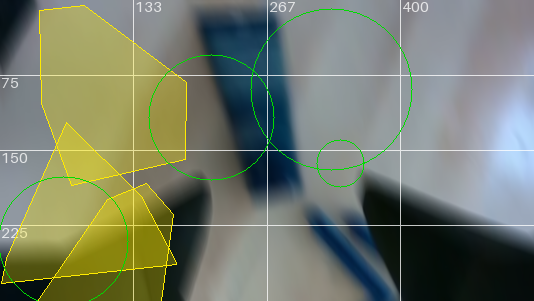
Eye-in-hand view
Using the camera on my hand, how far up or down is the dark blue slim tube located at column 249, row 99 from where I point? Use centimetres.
You need 3.1 cm up.

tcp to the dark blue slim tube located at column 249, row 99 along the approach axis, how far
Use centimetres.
Approx. 3.9 cm.

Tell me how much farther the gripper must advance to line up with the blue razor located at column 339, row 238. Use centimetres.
It's 2.8 cm.

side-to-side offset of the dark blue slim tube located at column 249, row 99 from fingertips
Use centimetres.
1.8 cm to the left, more or less.

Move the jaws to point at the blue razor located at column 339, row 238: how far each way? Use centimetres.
3.0 cm to the right and 4.3 cm down to line up with the blue razor located at column 339, row 238.

